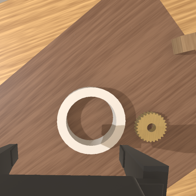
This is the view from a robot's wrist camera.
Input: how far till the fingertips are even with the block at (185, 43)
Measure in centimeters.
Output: Approx. 9.6 centimeters
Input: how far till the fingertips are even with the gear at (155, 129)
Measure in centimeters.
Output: Approx. 10.1 centimeters
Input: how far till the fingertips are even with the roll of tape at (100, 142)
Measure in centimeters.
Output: Approx. 9.3 centimeters
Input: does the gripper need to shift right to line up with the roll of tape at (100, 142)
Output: Yes
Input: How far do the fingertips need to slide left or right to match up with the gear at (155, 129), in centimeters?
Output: 13.3 centimeters right
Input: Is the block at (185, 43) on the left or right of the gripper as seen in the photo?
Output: Right
